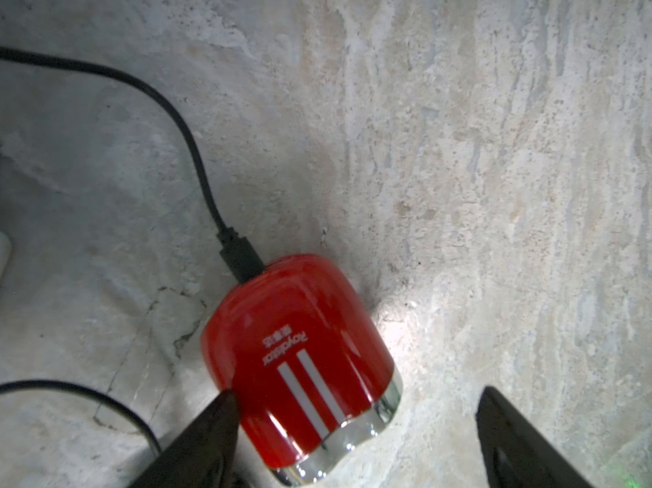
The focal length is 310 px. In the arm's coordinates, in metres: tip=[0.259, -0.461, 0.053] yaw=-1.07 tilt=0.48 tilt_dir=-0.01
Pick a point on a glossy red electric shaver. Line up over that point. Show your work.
Glossy red electric shaver: at (300, 362)
Going straight down, the gripper lands at: (357, 394)
Error right in the picture ≈ -0.017 m
Error up in the picture ≈ 0.010 m
Picture right, in the arm's axes = (cos(yaw), sin(yaw)) = (cos(-1.07), sin(-1.07)) = (0.480, -0.877)
Picture up, in the arm's axes = (-sin(yaw), cos(yaw)) = (0.877, 0.480)
Move = error right * picture right + error up * picture up = -0.017 * (0.480, -0.877) + 0.010 * (0.877, 0.480) = (0.001, 0.020) m
New position = tip + move = (0.259, -0.461) + (0.001, 0.020) = (0.260, -0.441) m
Length of the move = sqrt(0.001^2 + 0.020^2) = 0.02002 m
Lined up to begin with (within 0.02 m)? 0.02002 >= 0.02, so no
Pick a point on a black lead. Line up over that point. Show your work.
Black lead: at (193, 146)
Going straight down, the gripper lands at: (357, 394)
Error right in the picture ≈ -0.054 m
Error up in the picture ≈ 0.079 m
Picture right, in the arm's axes = (cos(yaw), sin(yaw)) = (cos(-1.07), sin(-1.07)) = (0.480, -0.877)
Picture up, in the arm's axes = (-sin(yaw), cos(yaw)) = (0.877, 0.480)
Move = error right * picture right + error up * picture up = -0.054 * (0.480, -0.877) + 0.079 * (0.877, 0.480) = (0.043, 0.085) m
New position = tip + move = (0.259, -0.461) + (0.043, 0.085) = (0.302, -0.376) m
Length of the move = sqrt(0.043^2 + 0.085^2) = 0.095 m
Lined up to begin with (within 0.02 m)? 0.095 >= 0.02, so no
